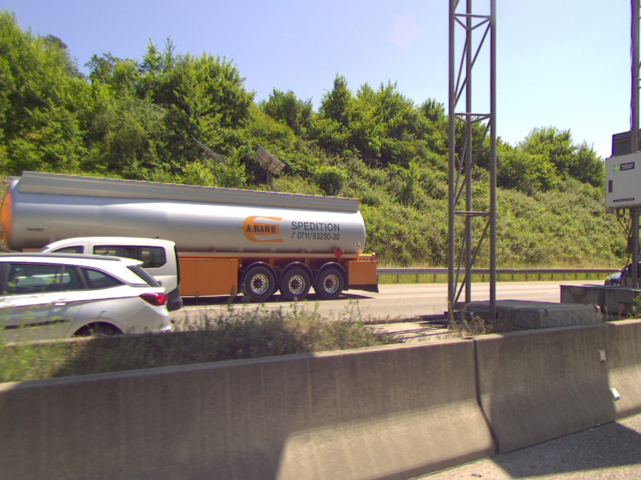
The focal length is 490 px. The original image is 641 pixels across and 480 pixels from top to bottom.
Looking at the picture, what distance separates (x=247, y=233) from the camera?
15.2 metres

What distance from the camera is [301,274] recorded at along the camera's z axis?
16.3 metres

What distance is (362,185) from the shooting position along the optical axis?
37153 millimetres

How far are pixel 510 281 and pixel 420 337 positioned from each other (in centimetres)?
2395

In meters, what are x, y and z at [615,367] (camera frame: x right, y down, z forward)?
(2.98, 1.25, 5.01)

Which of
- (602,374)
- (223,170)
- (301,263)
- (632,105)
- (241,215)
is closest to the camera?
(602,374)

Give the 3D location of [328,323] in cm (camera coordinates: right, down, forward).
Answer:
(5, 59, 362)

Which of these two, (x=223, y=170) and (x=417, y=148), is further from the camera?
(x=417, y=148)

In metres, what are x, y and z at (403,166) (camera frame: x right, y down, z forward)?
(6.62, -5.65, 39.97)

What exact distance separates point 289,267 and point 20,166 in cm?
2014

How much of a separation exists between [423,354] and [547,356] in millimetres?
1503

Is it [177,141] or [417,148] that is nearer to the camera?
[177,141]

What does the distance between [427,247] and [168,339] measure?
3008cm

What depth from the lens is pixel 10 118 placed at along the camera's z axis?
94.8 ft

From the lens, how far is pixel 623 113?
7.06m

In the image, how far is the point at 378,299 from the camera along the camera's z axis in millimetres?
15446

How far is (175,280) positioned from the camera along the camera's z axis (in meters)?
6.93

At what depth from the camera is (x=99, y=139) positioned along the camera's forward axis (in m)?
31.4

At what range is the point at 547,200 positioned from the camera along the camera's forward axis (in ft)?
156

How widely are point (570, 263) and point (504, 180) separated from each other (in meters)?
12.7

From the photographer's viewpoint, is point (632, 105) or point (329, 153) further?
point (329, 153)

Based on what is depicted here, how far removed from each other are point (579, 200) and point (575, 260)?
44.1 feet

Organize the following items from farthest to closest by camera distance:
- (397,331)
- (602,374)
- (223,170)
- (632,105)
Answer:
(223,170), (632,105), (602,374), (397,331)
